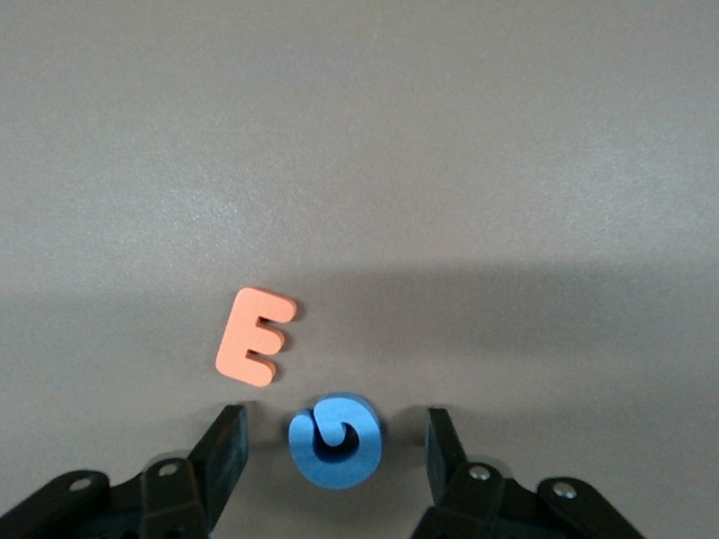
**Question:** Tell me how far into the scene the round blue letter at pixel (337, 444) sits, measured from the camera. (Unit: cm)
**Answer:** 14.9 cm

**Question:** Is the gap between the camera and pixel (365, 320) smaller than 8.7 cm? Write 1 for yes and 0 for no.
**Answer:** 0

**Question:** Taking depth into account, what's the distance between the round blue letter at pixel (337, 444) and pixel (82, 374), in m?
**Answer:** 0.095 m

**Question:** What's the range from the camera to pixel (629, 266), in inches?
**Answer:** 6.1 in

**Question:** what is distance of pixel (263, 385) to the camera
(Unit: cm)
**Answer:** 14.9 cm

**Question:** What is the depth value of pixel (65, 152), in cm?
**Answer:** 15.3 cm

